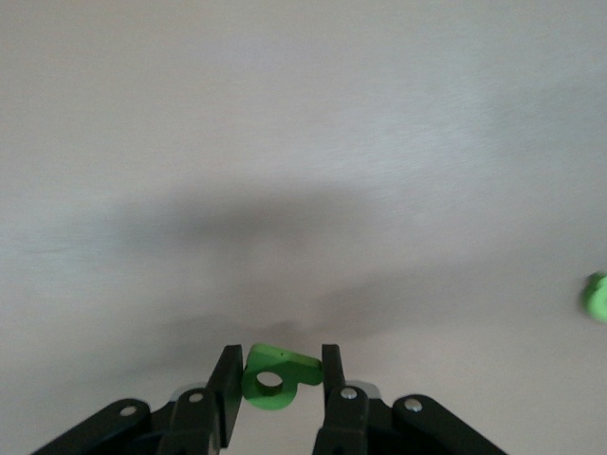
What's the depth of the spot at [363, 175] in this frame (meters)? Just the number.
0.197
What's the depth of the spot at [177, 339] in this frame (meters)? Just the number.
0.212
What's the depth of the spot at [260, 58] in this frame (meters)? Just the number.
0.192
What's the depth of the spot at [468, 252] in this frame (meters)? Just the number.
0.199
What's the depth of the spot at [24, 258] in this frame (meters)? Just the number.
0.210
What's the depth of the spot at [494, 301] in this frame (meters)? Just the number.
0.201
